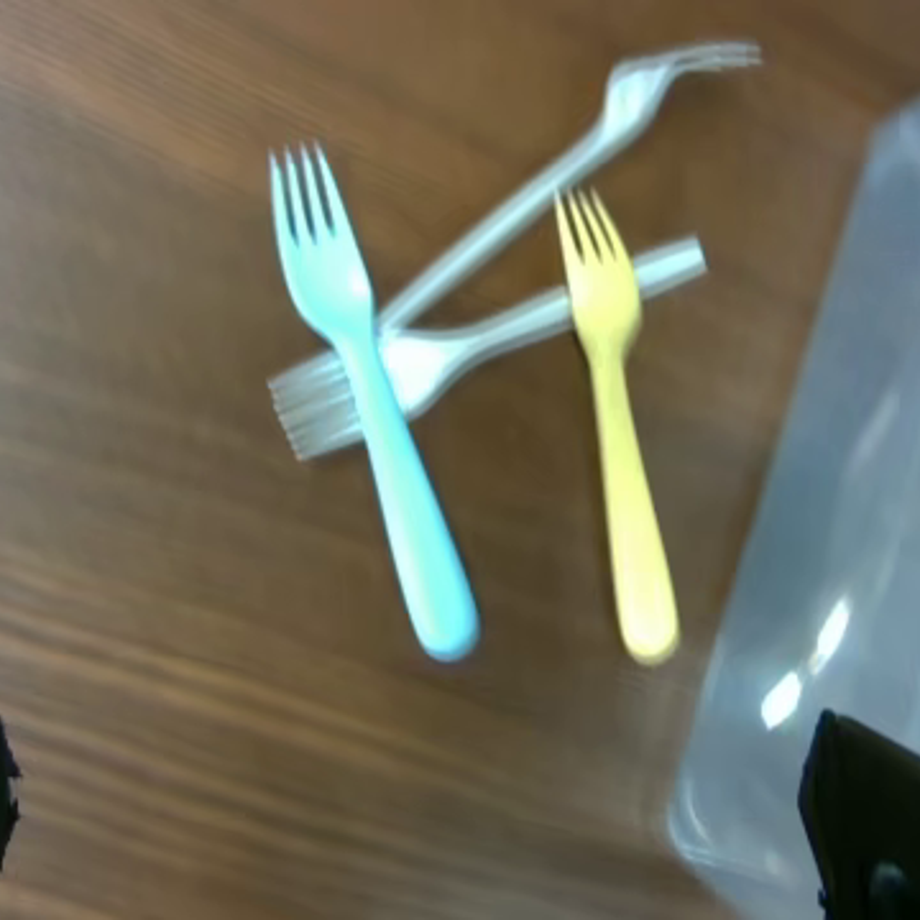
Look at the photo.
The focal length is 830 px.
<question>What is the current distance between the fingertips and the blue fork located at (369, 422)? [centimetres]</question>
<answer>16.4cm</answer>
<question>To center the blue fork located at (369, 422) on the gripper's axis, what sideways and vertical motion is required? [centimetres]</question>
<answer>left: 1.2cm, then down: 2.8cm</answer>
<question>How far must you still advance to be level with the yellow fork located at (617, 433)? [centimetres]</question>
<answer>18.5cm</answer>
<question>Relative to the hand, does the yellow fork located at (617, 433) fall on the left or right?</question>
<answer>right</answer>
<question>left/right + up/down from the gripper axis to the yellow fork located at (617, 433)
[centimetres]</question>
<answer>right: 7.0cm, then down: 4.2cm</answer>
